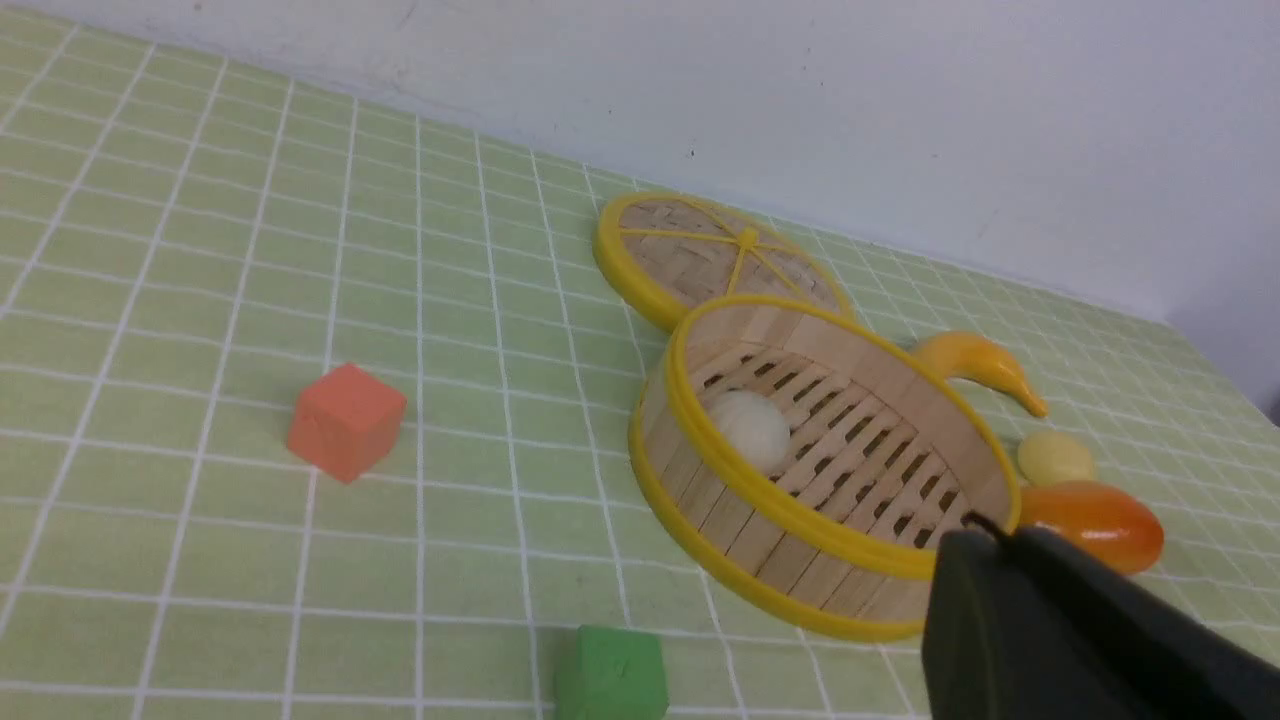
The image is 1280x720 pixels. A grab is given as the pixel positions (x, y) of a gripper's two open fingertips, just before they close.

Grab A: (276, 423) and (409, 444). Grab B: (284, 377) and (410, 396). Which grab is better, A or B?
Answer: A

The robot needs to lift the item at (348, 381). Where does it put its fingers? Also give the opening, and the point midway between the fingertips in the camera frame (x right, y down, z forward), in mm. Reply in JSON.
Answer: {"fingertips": [[293, 406], [392, 469]], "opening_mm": 58, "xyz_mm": [-145, 32, 434]}

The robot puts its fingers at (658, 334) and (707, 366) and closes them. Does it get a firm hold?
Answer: Yes

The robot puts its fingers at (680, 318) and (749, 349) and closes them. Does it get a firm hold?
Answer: No

